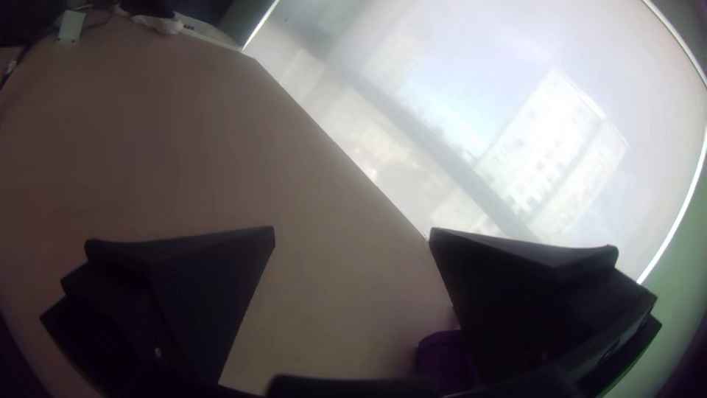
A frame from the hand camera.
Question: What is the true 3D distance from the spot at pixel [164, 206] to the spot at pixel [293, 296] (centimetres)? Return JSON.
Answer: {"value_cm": 15.3}

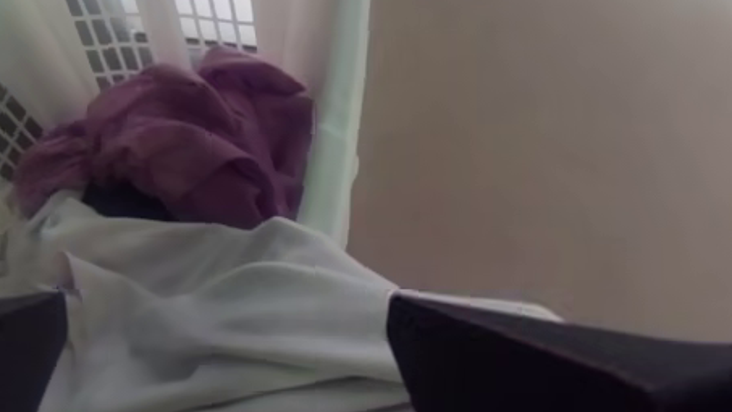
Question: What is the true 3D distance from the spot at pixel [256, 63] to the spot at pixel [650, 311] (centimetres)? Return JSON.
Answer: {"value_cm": 39.4}

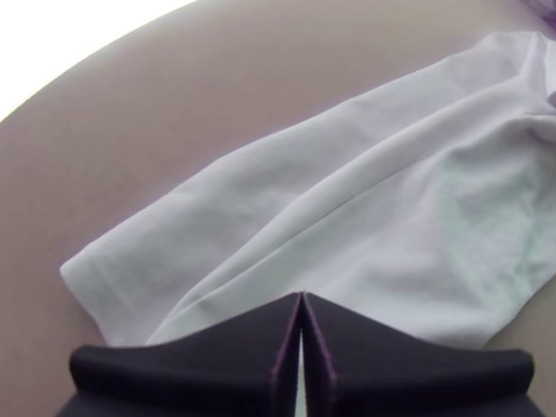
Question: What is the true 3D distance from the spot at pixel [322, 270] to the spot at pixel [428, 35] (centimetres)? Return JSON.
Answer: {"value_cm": 28.3}

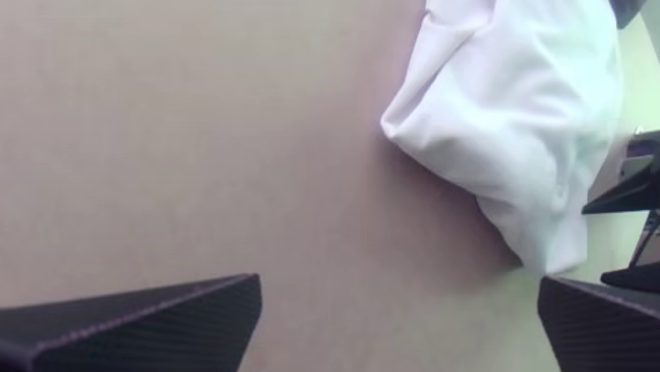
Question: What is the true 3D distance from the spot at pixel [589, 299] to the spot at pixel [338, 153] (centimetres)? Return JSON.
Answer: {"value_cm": 21.0}

